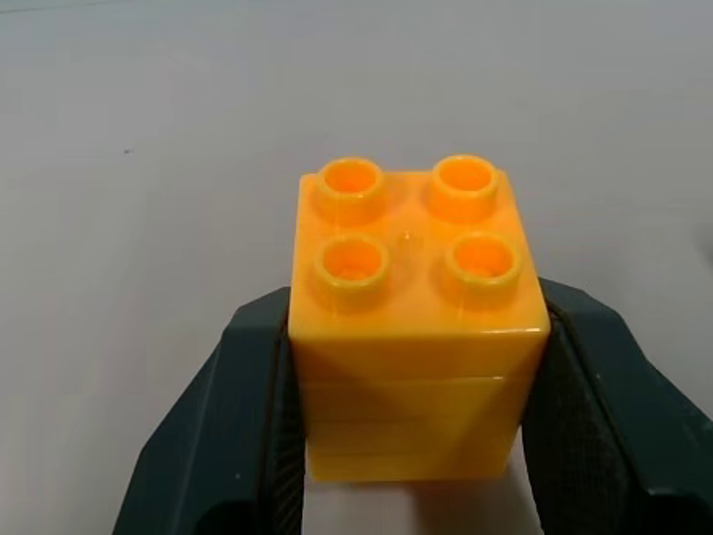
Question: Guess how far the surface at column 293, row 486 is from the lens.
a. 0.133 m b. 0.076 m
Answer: b

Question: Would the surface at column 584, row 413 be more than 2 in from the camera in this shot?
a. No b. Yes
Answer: b

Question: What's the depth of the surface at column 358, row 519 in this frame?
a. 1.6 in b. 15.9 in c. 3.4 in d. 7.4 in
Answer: c

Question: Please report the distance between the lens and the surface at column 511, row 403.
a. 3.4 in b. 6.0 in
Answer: a

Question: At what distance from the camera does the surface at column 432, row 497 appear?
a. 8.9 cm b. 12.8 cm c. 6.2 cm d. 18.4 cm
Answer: a

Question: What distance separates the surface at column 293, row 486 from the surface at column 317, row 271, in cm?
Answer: 2.6 cm

